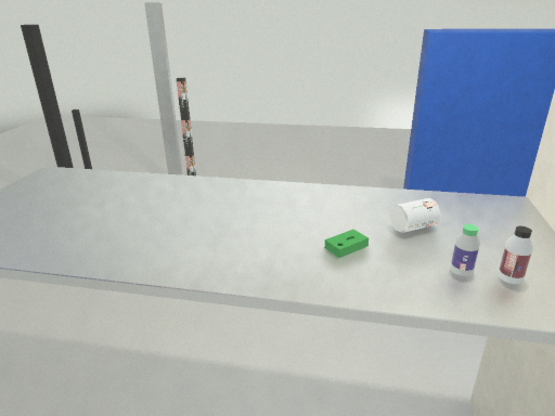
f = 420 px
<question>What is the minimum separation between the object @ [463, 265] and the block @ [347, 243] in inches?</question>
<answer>Approx. 7.6 inches.</answer>
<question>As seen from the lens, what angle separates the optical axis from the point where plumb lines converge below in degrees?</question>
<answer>Approx. 64°.</answer>
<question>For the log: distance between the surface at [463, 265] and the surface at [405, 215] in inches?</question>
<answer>Approx. 7.8 inches.</answer>
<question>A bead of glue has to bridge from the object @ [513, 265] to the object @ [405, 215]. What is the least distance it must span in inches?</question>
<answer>Approx. 8.0 inches.</answer>
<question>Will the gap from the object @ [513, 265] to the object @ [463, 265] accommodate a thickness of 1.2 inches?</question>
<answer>Yes.</answer>
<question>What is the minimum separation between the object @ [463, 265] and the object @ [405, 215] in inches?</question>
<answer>Approx. 5.6 inches.</answer>
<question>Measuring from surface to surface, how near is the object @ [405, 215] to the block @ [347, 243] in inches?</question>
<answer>Approx. 4.2 inches.</answer>
